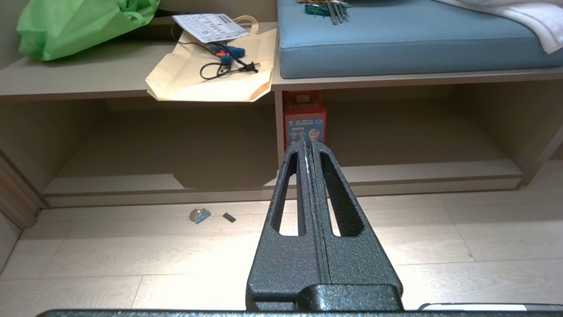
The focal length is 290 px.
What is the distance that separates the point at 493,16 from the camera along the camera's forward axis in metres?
0.713

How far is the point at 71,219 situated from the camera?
0.917 meters

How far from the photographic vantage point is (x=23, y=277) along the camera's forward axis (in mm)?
778

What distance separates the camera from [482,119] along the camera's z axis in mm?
1095

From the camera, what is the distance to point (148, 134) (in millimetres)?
1131

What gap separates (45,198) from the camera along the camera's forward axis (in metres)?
0.917

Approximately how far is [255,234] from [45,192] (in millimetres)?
698

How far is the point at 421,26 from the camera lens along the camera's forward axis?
0.688m

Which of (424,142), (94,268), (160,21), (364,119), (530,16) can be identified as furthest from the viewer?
(364,119)

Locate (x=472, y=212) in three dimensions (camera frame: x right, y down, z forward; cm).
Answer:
(60.0, 16.7, 90.3)

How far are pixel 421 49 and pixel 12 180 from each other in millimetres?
1173

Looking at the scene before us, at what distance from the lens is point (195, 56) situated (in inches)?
31.30

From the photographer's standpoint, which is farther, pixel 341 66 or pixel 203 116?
pixel 203 116

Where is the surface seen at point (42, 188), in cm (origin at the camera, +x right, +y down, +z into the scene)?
(-77.8, 9.0, 90.8)

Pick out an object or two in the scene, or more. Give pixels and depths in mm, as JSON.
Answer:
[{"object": "red box", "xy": [305, 120], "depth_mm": 884}]

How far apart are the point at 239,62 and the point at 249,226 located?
0.480 meters

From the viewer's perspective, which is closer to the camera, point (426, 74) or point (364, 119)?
point (426, 74)

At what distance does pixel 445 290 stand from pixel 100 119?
4.566 feet
